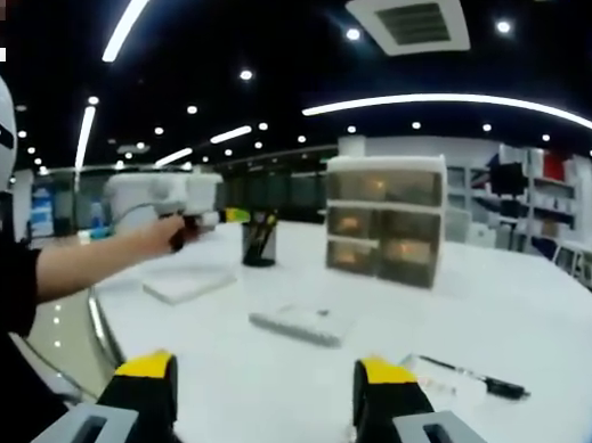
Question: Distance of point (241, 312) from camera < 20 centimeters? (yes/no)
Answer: No.

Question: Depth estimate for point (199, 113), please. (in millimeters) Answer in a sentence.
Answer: The estimated depth of point (199, 113) from the camera is 4190 millimeters.

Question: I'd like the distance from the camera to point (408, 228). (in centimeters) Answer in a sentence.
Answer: In camera coordinates, point (408, 228) has a depth of 38.7 centimeters.

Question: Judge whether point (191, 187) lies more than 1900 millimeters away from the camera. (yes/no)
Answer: No.

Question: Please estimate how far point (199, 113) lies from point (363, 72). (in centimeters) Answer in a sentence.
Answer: The direct distance between point (199, 113) and point (363, 72) works out to 312.0 centimeters.

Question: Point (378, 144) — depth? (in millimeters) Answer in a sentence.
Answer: Point (378, 144) is at a depth of 5425 millimeters.

